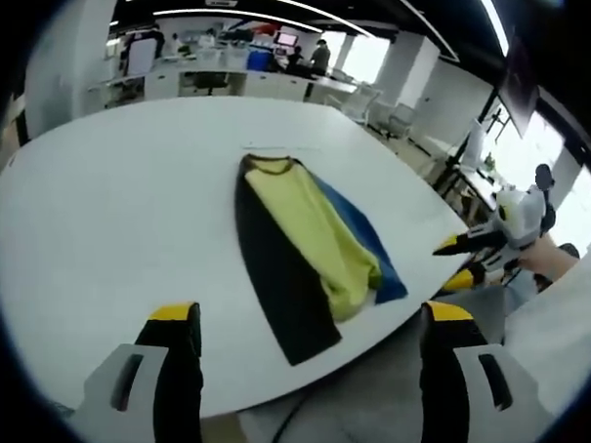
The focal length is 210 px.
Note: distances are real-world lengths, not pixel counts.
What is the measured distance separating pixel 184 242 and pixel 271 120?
2.125 ft

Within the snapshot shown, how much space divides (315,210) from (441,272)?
0.36m

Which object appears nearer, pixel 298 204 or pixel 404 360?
pixel 404 360

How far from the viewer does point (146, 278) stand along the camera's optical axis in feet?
0.82

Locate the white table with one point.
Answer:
(115, 232)

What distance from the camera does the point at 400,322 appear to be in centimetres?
30.3

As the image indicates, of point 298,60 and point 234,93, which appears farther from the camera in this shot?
point 298,60

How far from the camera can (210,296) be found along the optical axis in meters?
0.27

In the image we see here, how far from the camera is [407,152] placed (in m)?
3.66

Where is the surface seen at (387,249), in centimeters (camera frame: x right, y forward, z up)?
(20.2, 42.4, -6.2)

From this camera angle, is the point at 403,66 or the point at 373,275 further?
the point at 403,66

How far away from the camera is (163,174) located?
41.1 cm

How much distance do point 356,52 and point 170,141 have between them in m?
7.42

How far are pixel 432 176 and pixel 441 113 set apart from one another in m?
3.02

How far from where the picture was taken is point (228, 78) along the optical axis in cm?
254.2

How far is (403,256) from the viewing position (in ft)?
1.38

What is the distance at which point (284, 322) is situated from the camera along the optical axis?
0.880 feet

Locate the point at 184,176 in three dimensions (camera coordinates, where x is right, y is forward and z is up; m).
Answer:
(-0.260, 0.424, 0.103)
